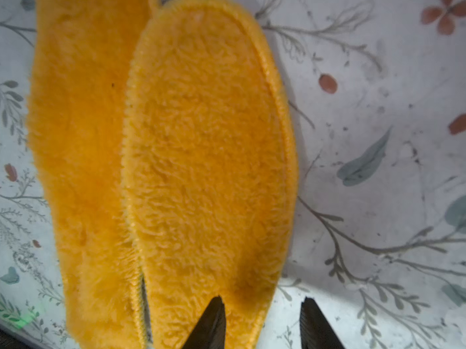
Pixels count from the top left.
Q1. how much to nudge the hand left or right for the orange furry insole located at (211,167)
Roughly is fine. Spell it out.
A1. Left by twenty-three millimetres.

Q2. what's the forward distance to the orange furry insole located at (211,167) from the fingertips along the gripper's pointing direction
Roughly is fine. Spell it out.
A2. Twenty-seven millimetres.

